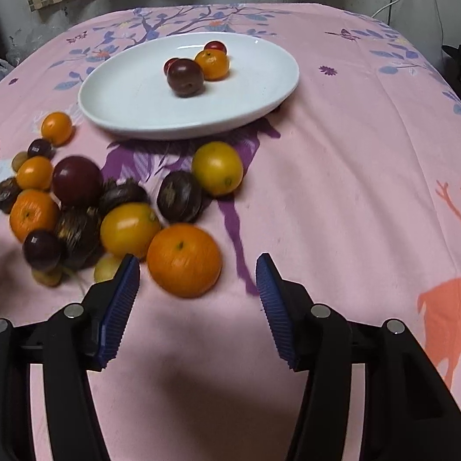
The physical width of the big orange comes out to 0.04 meters.
The depth of the white oval plate is 0.30 meters.
Measured from the camera, the dark plum is 0.27 meters away.
